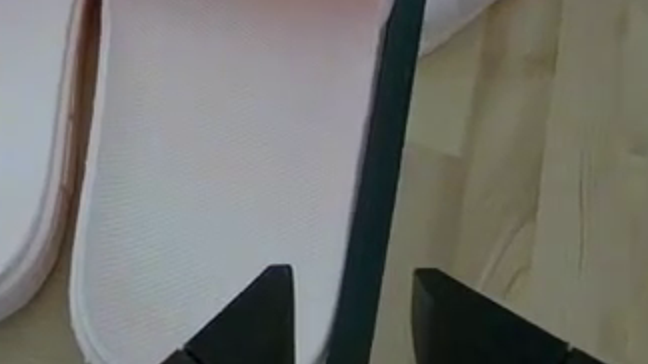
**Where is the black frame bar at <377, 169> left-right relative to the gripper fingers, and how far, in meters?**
right: 0.013 m

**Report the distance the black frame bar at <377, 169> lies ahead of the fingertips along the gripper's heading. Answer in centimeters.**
7.8 cm

